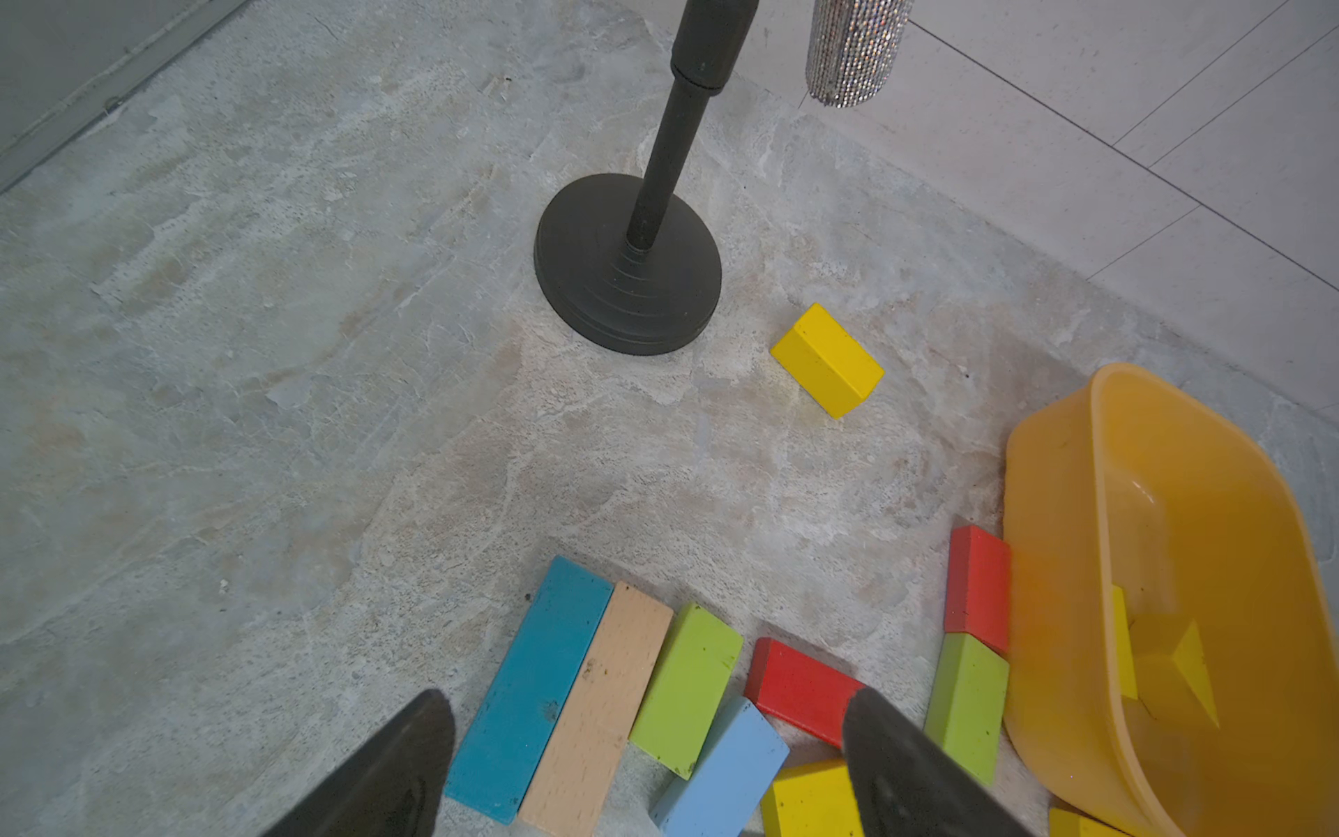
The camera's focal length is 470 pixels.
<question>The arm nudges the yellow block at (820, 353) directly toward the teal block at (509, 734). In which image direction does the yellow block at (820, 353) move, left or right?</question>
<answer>left</answer>
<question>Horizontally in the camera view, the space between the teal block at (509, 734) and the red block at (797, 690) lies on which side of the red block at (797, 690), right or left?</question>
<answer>left</answer>
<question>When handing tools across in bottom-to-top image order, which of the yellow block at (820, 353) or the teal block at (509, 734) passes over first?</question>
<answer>the teal block</answer>
